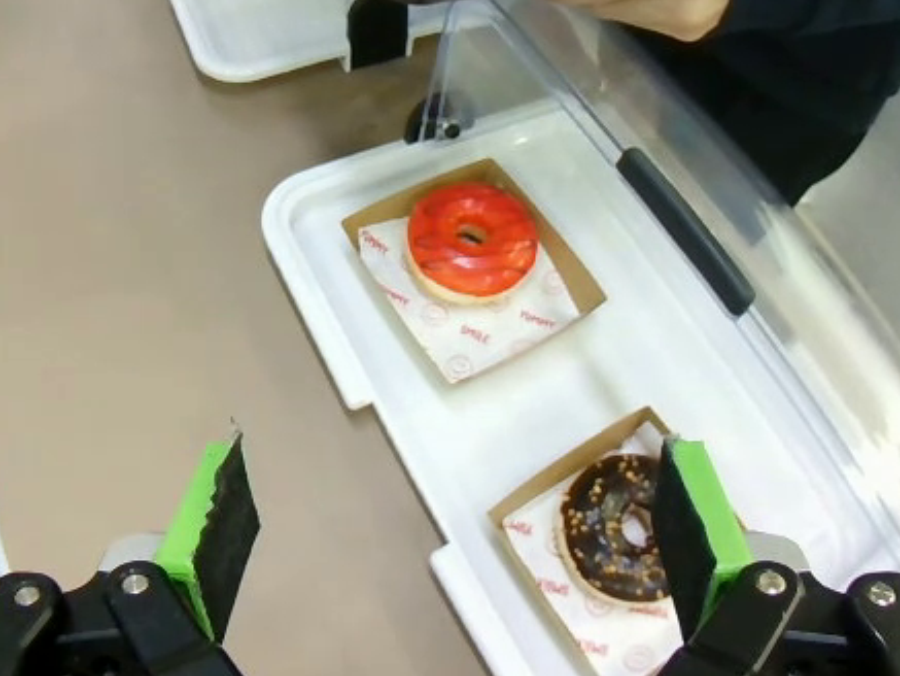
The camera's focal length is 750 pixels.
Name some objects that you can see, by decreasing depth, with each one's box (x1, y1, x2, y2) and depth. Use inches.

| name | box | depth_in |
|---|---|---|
| red frosted donut | [408, 181, 540, 303] | 19.9 |
| brown cardboard tray | [342, 159, 605, 324] | 19.7 |
| chocolate donut | [558, 453, 669, 604] | 16.1 |

